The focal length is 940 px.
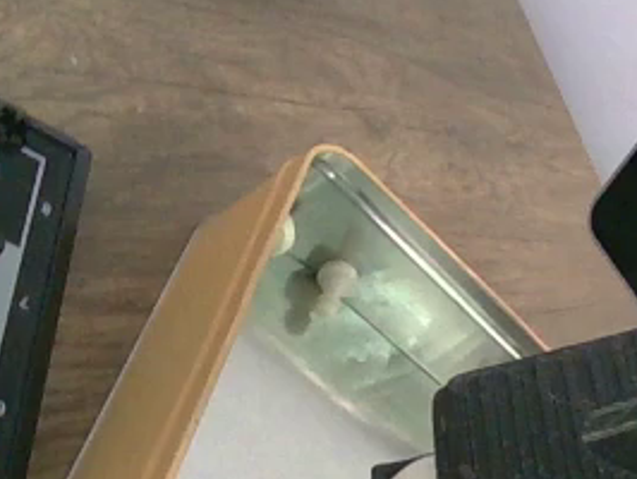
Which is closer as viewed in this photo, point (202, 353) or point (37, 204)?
point (202, 353)

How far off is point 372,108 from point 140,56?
13.5 centimetres

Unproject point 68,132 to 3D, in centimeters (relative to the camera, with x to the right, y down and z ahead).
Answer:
(-7.9, -3.4, 32.8)

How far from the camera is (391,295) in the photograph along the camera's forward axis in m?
0.370

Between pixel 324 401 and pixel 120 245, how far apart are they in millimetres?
91

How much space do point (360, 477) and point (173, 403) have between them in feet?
0.409

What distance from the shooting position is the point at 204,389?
0.235 meters

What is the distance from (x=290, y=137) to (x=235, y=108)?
0.028 metres

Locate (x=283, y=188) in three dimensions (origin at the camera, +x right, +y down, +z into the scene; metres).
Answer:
(-0.010, -0.016, 0.302)

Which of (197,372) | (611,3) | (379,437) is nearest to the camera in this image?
(197,372)

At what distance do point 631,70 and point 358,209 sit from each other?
1.384 feet

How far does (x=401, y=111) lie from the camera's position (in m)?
0.490

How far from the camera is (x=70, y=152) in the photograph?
0.991 ft

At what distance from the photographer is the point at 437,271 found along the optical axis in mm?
361

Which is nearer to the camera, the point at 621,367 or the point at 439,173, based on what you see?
the point at 621,367

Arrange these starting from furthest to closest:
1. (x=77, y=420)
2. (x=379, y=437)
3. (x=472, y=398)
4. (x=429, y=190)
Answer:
(x=429, y=190)
(x=379, y=437)
(x=77, y=420)
(x=472, y=398)

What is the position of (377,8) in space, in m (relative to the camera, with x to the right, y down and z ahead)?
(0.033, -0.124, 0.520)

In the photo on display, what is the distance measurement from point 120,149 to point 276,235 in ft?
0.271

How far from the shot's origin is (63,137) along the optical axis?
30.2 cm

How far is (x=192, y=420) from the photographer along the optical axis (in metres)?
0.229

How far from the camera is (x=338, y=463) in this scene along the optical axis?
34.1 cm

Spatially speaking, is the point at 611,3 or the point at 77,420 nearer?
the point at 77,420

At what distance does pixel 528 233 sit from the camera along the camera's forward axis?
0.532 meters
